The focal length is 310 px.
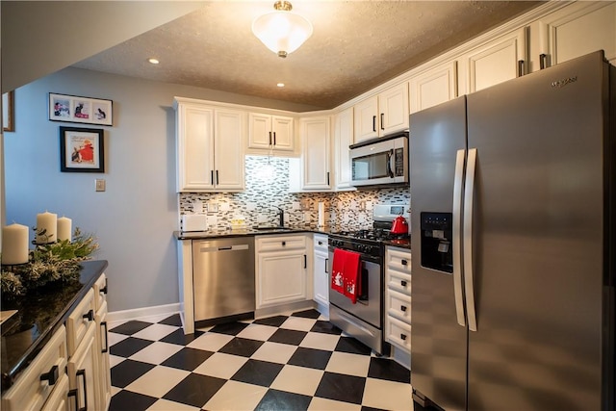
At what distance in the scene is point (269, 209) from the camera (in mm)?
3824

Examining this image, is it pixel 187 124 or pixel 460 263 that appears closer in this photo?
pixel 460 263

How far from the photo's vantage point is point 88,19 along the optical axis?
1.46 m

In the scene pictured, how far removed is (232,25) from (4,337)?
2166 mm

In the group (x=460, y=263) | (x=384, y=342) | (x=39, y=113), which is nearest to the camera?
(x=460, y=263)

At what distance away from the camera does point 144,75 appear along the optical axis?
3109mm

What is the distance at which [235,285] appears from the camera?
10.1ft

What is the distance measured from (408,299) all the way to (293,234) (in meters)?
1.51

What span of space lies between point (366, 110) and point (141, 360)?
289 centimetres

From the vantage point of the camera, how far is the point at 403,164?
2.50m

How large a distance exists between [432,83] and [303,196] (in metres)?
2.12

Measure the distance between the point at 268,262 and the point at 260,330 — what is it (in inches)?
26.2

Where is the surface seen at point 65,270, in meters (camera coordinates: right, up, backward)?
(-0.98, -0.27, -1.25)

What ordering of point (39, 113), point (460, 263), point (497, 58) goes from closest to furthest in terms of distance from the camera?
point (460, 263)
point (497, 58)
point (39, 113)

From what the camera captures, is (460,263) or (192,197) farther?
(192,197)

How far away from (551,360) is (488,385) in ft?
1.11

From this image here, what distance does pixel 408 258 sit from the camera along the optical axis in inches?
83.1

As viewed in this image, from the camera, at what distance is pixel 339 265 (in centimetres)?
276

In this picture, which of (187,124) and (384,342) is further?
(187,124)

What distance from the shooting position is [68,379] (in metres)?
1.05

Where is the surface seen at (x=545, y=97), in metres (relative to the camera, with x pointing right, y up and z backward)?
(0.95, 0.43, -1.23)

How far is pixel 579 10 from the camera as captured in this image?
1562 millimetres

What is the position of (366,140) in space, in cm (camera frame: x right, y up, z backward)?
(57, 64, -302)
